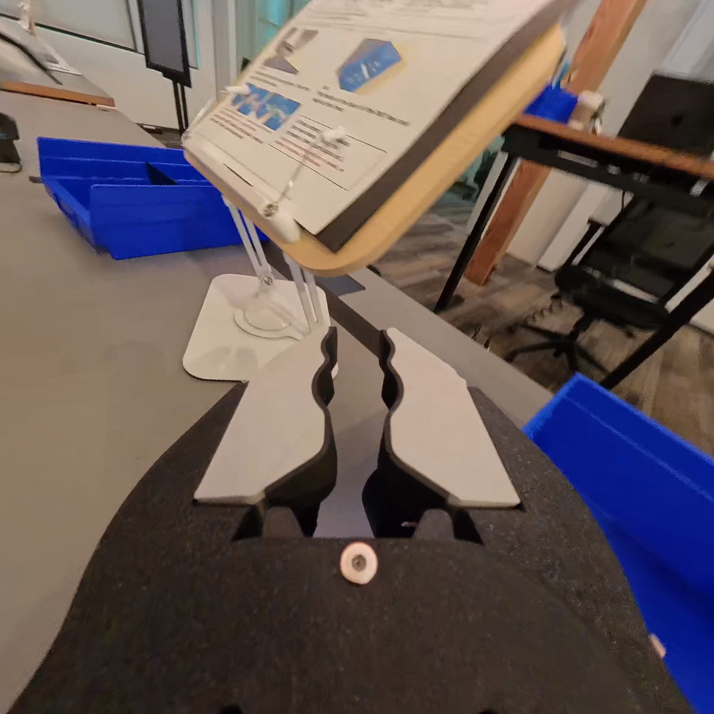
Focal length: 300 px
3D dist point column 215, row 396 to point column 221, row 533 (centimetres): 26.6
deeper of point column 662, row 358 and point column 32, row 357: point column 662, row 358
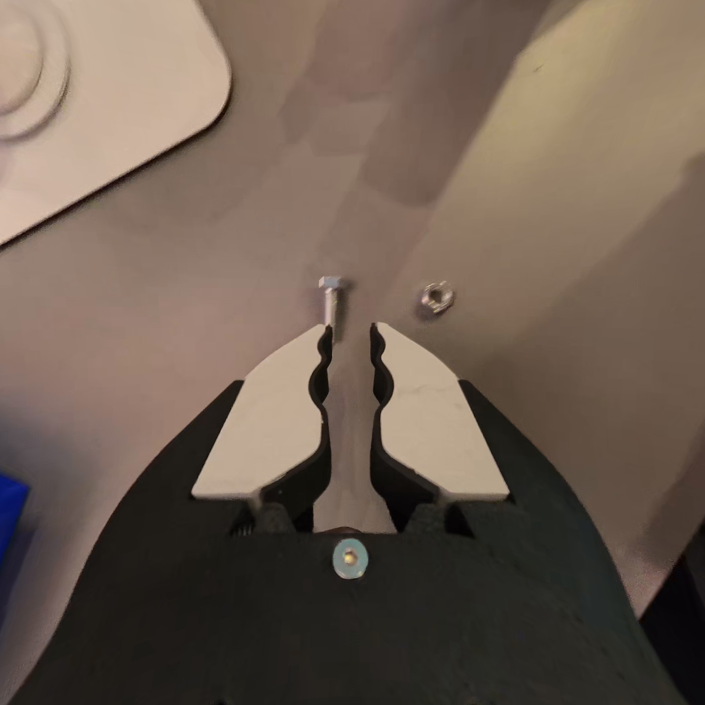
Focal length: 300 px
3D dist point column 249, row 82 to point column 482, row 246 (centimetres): 16.3
